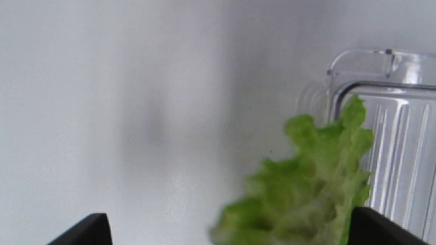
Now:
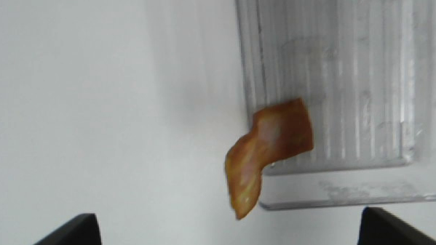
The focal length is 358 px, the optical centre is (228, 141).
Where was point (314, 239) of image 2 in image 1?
out of view
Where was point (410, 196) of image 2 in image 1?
out of view
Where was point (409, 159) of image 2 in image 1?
out of view
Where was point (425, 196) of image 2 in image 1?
out of view
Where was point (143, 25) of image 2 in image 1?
[152, 179]
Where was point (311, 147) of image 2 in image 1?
out of view
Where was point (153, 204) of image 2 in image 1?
out of view
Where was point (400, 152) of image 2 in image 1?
out of view
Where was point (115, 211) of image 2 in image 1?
out of view
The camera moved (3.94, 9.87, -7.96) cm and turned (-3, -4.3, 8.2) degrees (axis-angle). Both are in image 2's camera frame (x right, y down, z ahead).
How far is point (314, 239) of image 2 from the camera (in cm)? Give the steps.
Same point in image 1: out of view, so can't triangulate
Depth ≈ 29.9 cm
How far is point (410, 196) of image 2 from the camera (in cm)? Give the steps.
Same point in image 1: out of view, so can't triangulate
Depth ≈ 24.6 cm
